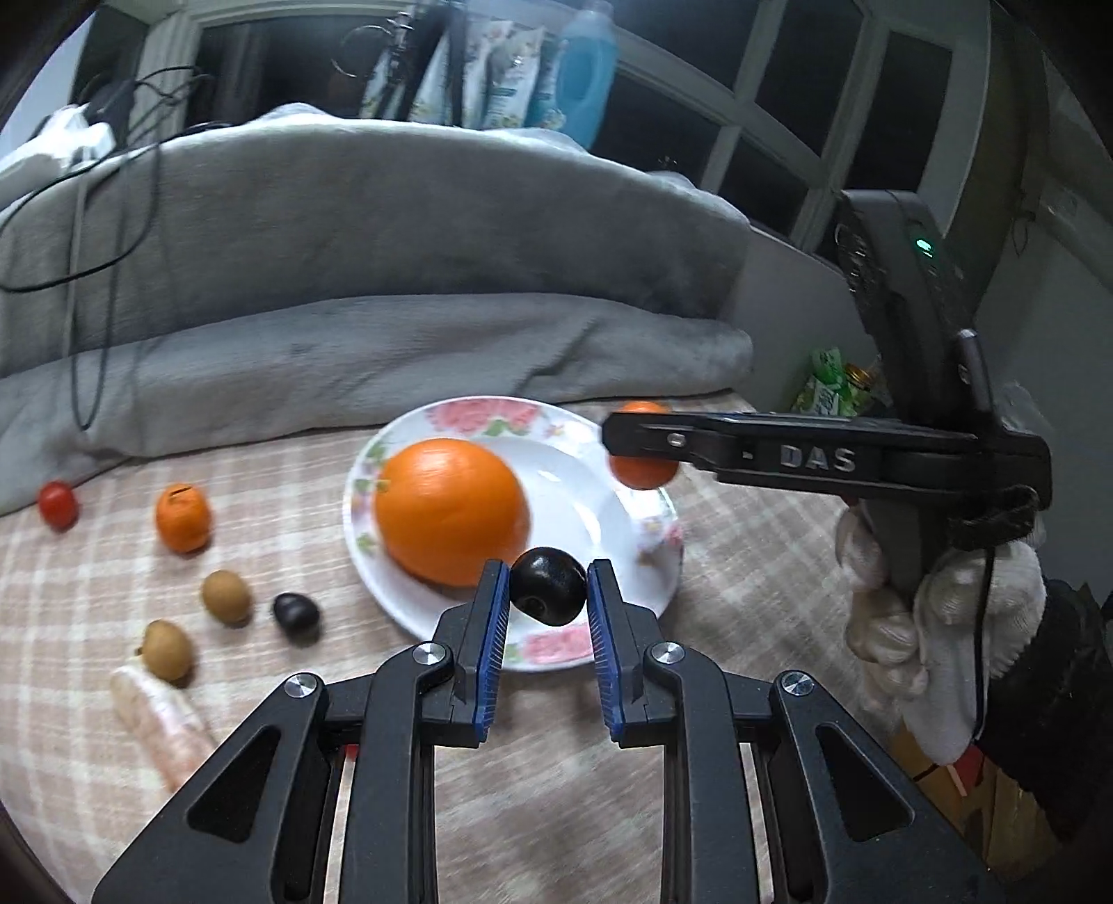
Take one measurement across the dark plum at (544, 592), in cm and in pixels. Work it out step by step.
Real size ~ 2.2 cm
Edges: (531, 617), (566, 553)
Size in the image = sqrt((566 - 531)**2 + (617 - 553)**2) = 73 px
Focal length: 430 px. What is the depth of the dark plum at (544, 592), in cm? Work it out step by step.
Depth = focal length * real size / size in the image = 430 * 2.2 / 73 = 13.0 cm
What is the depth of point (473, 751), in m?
0.149
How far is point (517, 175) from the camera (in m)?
0.255
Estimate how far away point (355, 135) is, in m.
0.186
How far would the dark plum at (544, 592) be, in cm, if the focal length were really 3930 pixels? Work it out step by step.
Depth = focal length * real size / size in the image = 3930 * 2.2 / 73 = 118.4 cm
